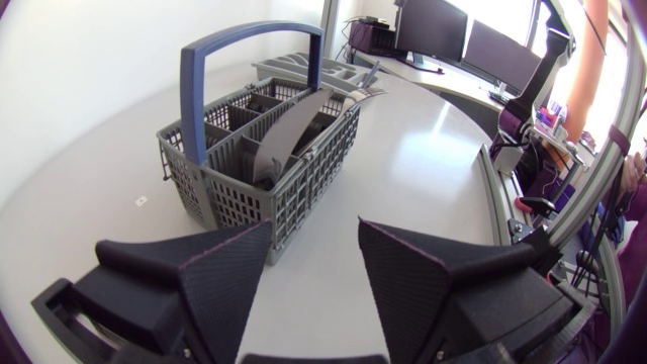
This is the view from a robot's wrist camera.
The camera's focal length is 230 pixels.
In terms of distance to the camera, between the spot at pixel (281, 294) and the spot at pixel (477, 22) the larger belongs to the spot at pixel (477, 22).
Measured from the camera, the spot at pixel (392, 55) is 1383 millimetres away.
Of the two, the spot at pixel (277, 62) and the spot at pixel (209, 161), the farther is the spot at pixel (277, 62).
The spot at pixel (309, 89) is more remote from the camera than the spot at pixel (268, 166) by 172 millimetres.
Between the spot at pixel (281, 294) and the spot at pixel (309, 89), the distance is 268 millimetres.
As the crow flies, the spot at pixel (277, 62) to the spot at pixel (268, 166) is 638 millimetres.
